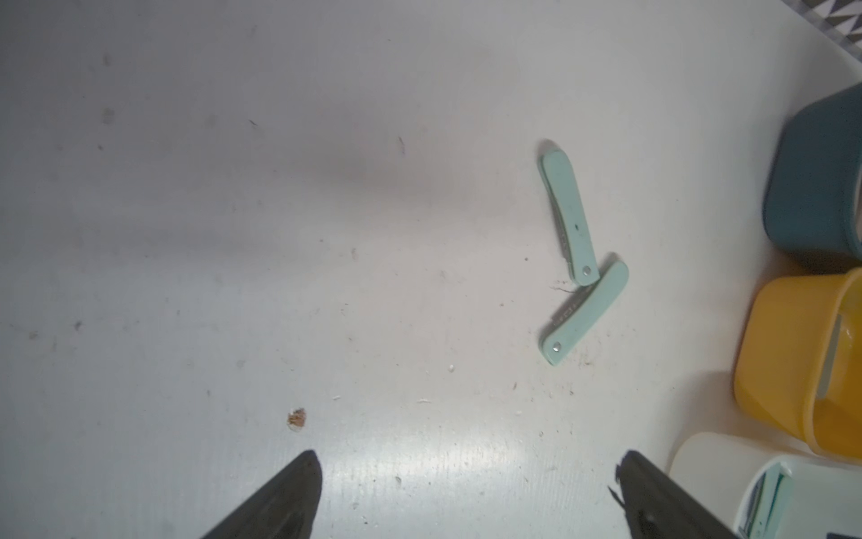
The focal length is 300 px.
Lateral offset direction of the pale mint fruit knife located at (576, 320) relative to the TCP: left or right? Right.
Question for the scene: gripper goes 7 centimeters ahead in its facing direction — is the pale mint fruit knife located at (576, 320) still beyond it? Yes.
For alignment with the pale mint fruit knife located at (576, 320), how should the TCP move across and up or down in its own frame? Right 9.3 centimeters, then down 4.0 centimeters.
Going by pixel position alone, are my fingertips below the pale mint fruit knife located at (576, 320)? Yes.
